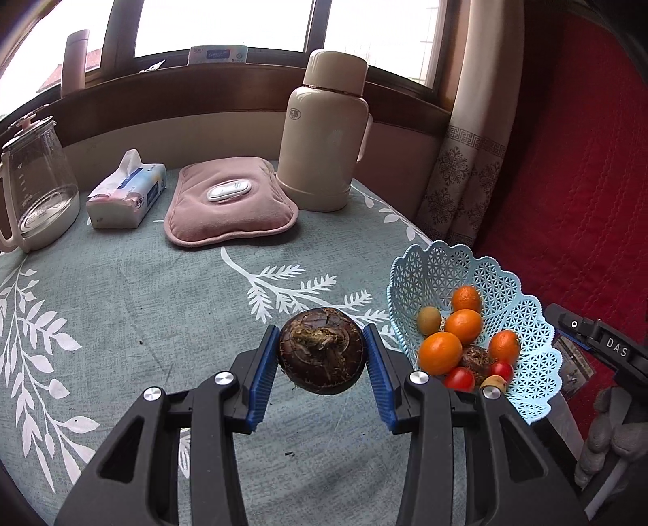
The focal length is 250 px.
Query: How far is the bench at (141, 307) from me, looking through this camera, in centimetres? Number only.
Result: 18.9
Query: Tell me: the pale blue lattice basket at (522, 323) or pixel (254, 461), which is nearer the camera?
Result: pixel (254, 461)
Query: Is pixel (329, 108) or is pixel (486, 156) the farther one from the camera?
Result: pixel (486, 156)
Query: Who's farther from the camera here, pixel (440, 269) or pixel (440, 357)?
Result: pixel (440, 269)
Query: depth of pixel (461, 293)
[centimetres] Number only.
Result: 23.5
Query: Estimate how far from the lens pixel (271, 307) is. [centimetres] Number only.
Result: 22.2
Query: Distance of the bench at (141, 307) relative to the pale blue lattice basket at (522, 323), in centimetres? Number only.
Result: 41.2
